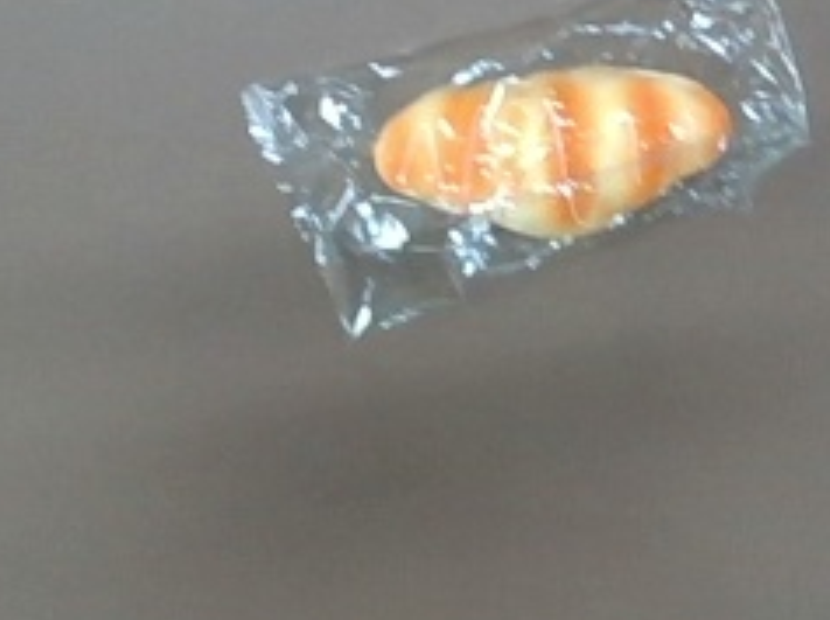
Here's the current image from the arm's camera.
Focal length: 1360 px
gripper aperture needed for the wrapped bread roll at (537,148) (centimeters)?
About 8.6 cm.
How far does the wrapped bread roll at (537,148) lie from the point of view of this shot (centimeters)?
About 49.3 cm.
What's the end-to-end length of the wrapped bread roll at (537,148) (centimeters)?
About 20.0 cm.
